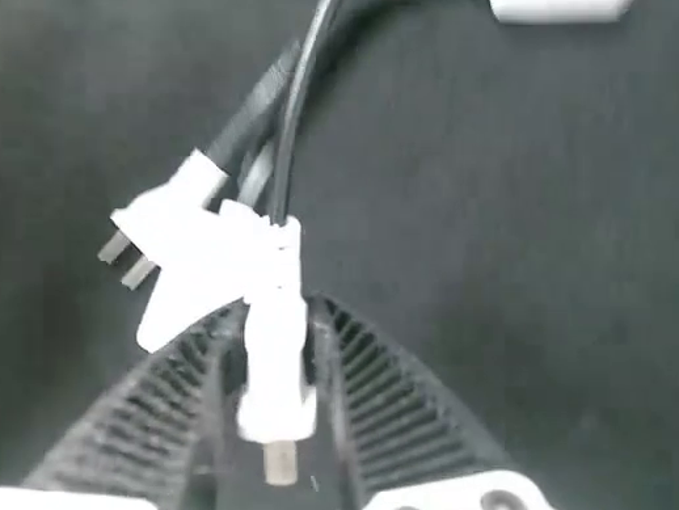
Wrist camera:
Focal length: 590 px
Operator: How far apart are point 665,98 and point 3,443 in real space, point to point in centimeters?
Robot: 26.4 cm
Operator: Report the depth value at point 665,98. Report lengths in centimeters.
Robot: 22.9 cm
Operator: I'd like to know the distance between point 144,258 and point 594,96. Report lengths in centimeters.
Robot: 17.6 cm
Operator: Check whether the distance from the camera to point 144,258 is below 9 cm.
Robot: Nope
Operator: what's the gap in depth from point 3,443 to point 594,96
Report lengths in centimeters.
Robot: 3.5 cm
